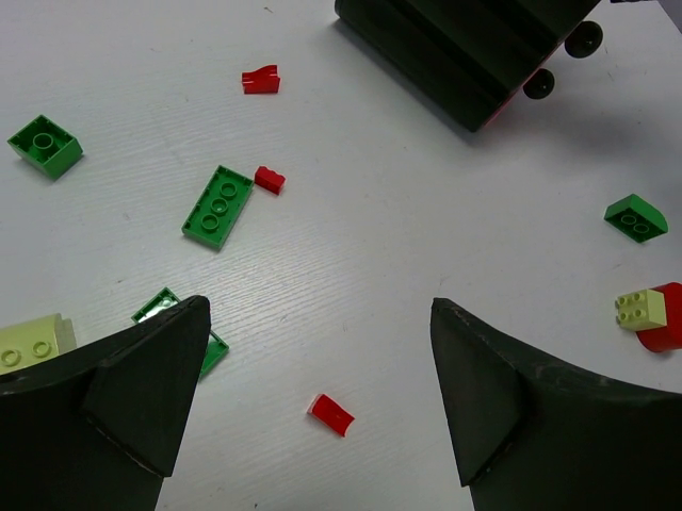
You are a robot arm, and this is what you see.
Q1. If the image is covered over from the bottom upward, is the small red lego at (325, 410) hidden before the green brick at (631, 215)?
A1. yes

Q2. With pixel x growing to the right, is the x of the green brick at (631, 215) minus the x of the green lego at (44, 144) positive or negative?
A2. positive

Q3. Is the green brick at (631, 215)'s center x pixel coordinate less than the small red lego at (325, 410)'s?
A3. no

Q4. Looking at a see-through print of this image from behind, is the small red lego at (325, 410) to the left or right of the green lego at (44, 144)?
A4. left

